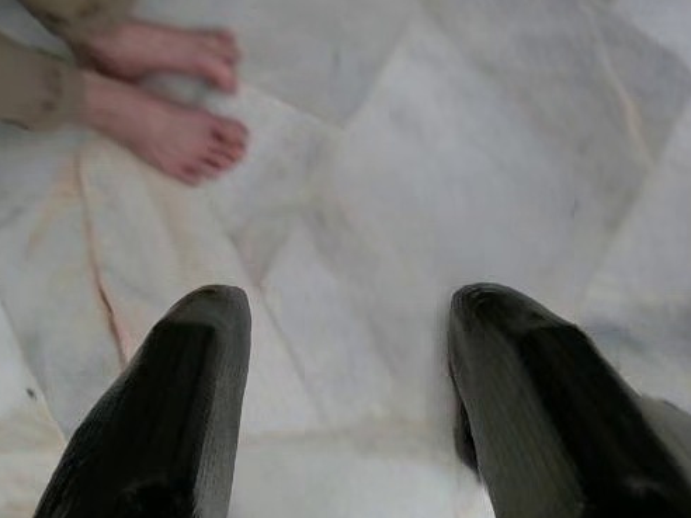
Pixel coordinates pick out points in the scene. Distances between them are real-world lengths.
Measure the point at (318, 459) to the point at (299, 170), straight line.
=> 35 cm.
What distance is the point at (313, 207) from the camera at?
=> 71 cm.
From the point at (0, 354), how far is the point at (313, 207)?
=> 48 cm.
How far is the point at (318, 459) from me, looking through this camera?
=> 67 cm.
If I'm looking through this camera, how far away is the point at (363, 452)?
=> 67 cm.
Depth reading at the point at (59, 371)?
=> 73 cm.
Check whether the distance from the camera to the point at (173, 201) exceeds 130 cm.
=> No.
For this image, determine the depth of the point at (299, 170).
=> 72 cm.
